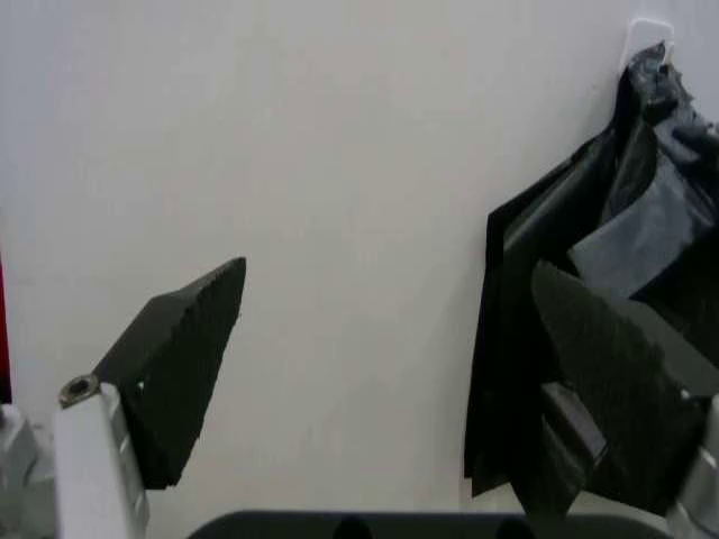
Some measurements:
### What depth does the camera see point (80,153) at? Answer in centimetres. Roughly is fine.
43

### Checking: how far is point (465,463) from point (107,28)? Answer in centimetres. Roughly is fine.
59

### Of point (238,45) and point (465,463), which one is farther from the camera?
point (465,463)

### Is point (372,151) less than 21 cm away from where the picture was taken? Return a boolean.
False

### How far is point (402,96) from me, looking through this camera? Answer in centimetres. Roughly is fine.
42

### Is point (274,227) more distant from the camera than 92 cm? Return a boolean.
False

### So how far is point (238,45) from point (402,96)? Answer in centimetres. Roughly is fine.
19

